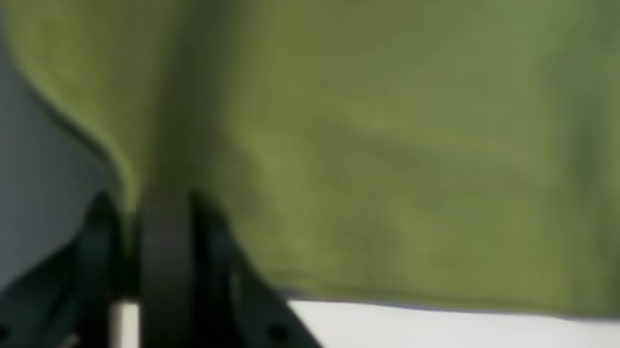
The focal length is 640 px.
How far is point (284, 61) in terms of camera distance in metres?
0.152

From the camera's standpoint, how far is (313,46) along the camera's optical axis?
0.515 feet

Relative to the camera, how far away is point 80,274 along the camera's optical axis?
90 millimetres

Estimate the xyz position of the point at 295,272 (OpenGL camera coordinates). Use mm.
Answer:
(-4, -23, -149)

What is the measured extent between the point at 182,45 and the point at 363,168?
0.181ft

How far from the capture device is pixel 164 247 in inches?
3.69

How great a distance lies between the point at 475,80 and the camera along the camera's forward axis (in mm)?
191

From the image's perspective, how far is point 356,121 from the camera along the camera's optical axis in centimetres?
16.4

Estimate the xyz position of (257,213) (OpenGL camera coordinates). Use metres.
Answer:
(-0.012, -0.009, -0.144)

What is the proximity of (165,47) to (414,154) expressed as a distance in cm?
7.3

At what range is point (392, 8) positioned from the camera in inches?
6.81

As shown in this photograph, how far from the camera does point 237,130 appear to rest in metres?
0.143

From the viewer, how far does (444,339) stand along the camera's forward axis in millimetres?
185

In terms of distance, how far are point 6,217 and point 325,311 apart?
79mm

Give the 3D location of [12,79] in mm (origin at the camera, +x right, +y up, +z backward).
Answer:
(-55, 18, -113)
